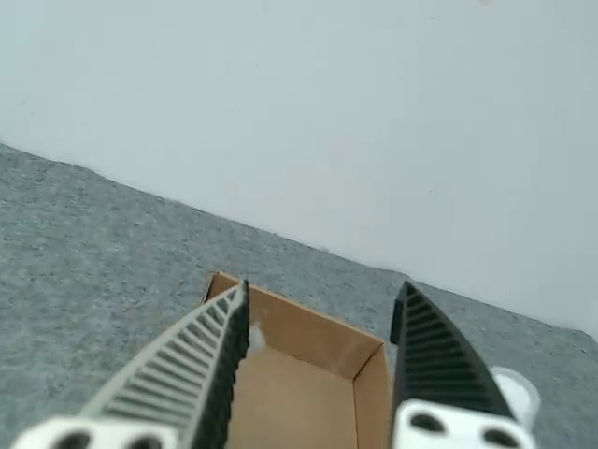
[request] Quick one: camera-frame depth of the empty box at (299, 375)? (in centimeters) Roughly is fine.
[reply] Close to 39cm.
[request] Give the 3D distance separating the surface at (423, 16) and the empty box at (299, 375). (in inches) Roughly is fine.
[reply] ~16in
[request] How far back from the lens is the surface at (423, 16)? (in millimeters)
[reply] Looks like 472mm.
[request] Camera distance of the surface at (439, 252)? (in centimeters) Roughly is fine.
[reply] Roughly 68cm from the viewpoint.
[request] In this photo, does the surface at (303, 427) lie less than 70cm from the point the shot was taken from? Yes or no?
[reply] yes
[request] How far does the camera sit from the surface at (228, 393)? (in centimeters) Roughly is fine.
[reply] It's 10cm away.
